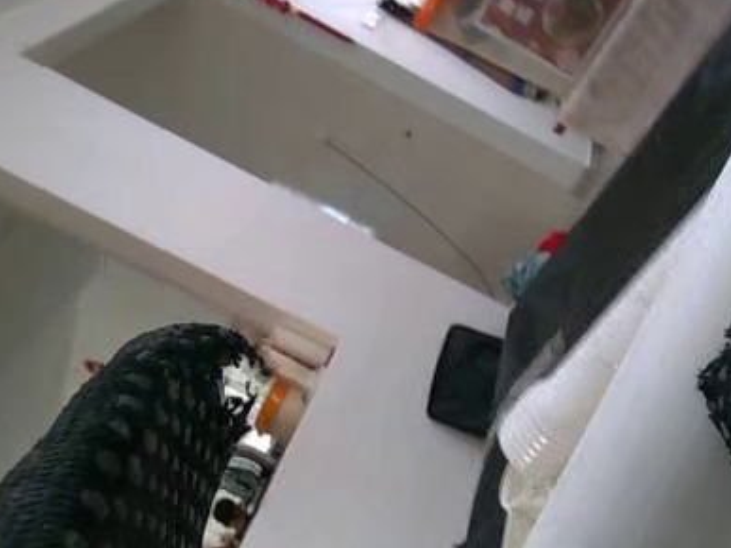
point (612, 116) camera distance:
46.6 in
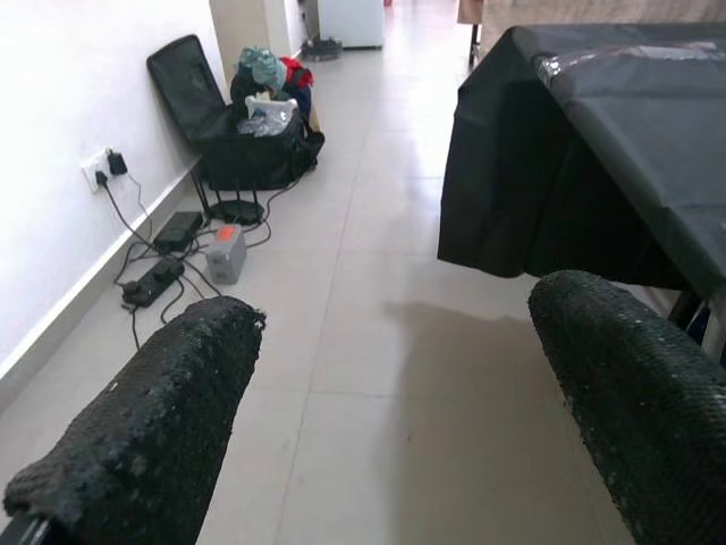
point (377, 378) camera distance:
42.2 in
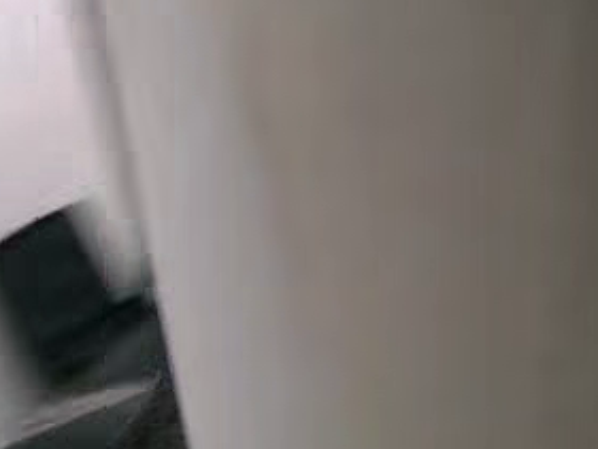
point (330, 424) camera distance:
2.3 in
